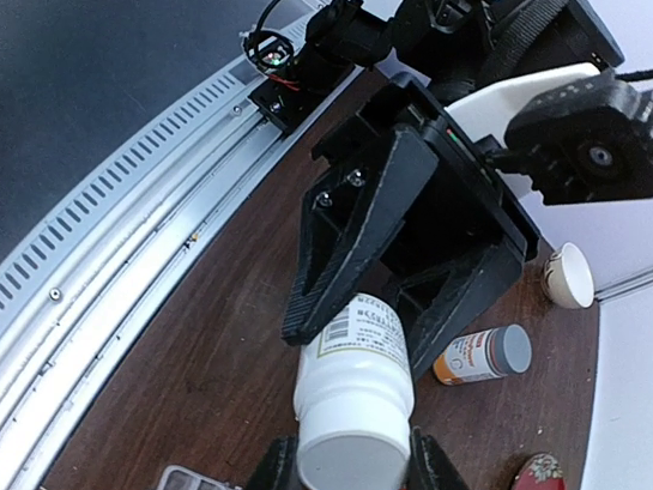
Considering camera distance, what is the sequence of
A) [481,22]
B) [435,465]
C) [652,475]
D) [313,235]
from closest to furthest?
[435,465]
[313,235]
[481,22]
[652,475]

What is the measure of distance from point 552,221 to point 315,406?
803mm

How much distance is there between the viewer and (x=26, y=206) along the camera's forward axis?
11.17 inches

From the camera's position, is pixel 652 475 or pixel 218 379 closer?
pixel 218 379

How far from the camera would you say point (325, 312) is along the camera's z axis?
118mm

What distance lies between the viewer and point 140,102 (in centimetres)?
37.5

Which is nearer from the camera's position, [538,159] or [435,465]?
[435,465]

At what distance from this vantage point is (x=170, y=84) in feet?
1.315

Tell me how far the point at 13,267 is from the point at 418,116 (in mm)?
320

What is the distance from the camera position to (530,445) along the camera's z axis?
48.7 centimetres

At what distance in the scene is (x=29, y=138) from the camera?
0.300 meters

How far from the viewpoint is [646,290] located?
0.690m

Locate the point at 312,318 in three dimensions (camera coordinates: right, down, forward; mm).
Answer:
(-4, 21, 118)

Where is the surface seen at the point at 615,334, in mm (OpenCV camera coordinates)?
(612, 196, 699)

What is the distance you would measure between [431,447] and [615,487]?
717 mm

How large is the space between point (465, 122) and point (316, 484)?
0.138 meters

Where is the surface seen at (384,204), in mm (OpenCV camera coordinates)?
(18, -13, 127)

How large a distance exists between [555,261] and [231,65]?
1.886 feet

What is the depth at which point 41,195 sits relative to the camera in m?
0.294

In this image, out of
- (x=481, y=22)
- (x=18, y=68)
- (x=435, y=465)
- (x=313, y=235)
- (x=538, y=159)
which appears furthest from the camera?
(x=18, y=68)

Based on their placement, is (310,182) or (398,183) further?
(310,182)

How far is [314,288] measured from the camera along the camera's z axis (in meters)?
0.128

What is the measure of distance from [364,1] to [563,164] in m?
0.348
